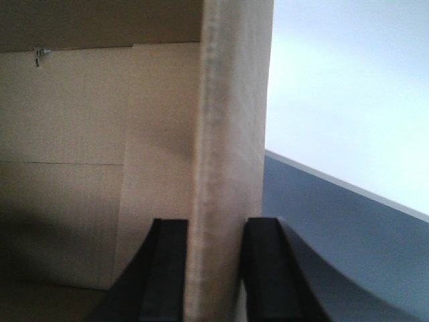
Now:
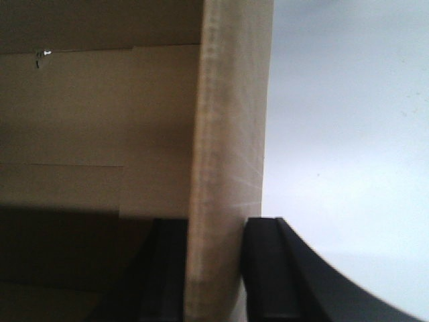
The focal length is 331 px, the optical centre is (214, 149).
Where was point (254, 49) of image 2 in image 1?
[254, 47]
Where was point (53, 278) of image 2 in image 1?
[53, 276]
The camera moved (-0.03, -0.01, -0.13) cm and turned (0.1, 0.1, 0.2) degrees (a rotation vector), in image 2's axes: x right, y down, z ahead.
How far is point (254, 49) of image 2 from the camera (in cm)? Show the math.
Match in image 1: (254, 47)
Lens distortion: small
With the camera's turn undone = (254, 47) rotated by (-0.1, -0.1, -0.2) degrees = (253, 48)
Parallax in x = 253 - 254 = -1 px, too small to triangulate
Depth by eye: about 12.3 cm
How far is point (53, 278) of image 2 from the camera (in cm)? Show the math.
Match in image 1: (53, 276)
Lens distortion: small
With the camera's turn undone = (53, 276) rotated by (-0.1, -0.1, -0.2) degrees = (53, 277)
Parallax in y = 277 - 278 = -1 px, too small to triangulate
Depth by eye: about 35.2 cm
